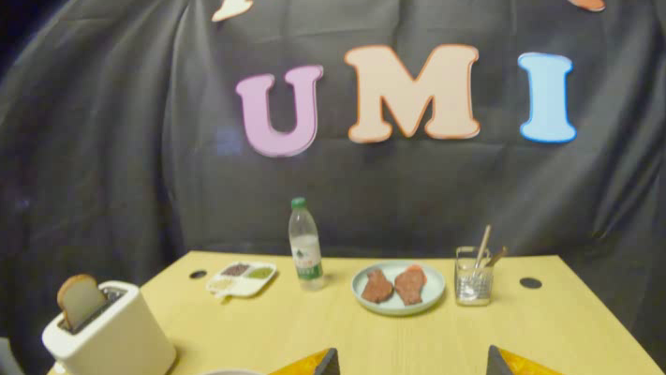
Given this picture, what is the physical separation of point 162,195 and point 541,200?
1274 mm

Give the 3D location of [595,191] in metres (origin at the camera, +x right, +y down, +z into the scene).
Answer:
(0.752, -0.020, 0.662)

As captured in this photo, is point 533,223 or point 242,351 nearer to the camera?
point 242,351

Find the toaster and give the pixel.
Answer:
(112,350)

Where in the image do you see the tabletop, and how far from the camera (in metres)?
(393,354), 0.422 metres

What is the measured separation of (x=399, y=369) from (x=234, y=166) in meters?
0.84

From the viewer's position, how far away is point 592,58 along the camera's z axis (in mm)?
610

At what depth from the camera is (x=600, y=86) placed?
614 mm

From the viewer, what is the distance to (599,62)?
604 millimetres

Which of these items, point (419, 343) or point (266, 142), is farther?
point (266, 142)

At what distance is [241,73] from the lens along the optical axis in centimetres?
94.3

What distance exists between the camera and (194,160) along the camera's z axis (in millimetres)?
1034

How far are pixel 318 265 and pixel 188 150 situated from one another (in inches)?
28.18

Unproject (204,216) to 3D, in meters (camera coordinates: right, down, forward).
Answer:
(-0.475, 0.097, 1.055)

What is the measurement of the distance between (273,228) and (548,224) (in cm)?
86.3

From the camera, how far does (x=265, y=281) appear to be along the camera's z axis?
0.71 meters

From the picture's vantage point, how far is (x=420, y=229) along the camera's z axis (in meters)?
0.87

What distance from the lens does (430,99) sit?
0.80 m

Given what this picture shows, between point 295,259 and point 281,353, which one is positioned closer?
point 281,353
